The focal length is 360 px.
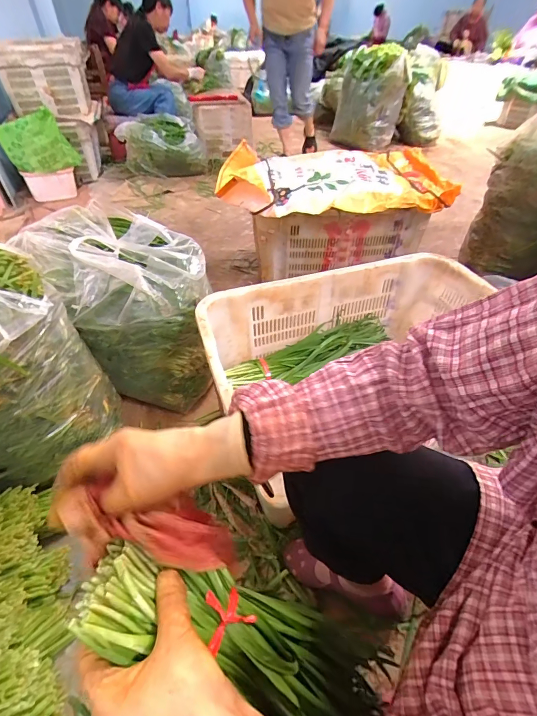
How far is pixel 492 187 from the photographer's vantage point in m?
1.263

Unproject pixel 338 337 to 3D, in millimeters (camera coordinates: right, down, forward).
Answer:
(188, -56, 953)

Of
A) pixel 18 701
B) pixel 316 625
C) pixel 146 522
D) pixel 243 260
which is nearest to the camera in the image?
pixel 146 522

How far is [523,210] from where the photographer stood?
3.993 ft

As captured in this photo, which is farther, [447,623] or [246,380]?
[246,380]

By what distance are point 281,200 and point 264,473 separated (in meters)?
1.065

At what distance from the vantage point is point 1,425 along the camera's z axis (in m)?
0.637

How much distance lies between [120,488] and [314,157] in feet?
4.652

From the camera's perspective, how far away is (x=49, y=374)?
678 millimetres

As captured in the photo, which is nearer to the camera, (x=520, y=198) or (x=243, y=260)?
(x=520, y=198)

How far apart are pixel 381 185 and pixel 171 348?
856 millimetres

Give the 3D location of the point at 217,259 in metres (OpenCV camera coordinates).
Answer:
(-0.230, -0.446, 1.615)

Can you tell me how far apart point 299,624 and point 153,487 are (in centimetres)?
21.2

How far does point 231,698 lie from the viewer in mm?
251

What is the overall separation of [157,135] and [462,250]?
1.782 meters

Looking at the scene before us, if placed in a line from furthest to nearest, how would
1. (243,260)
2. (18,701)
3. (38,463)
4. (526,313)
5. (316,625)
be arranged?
1. (243,260)
2. (38,463)
3. (18,701)
4. (316,625)
5. (526,313)

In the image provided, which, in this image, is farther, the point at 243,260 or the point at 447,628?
the point at 243,260

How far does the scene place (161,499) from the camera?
320 millimetres

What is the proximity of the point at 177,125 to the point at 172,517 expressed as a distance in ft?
8.249

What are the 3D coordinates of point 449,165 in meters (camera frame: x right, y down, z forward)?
(1.167, -1.240, 2.299)

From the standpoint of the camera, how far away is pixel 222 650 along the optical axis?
0.309m

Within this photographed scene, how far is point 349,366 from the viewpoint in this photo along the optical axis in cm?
35.7

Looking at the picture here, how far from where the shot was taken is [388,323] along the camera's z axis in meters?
1.034
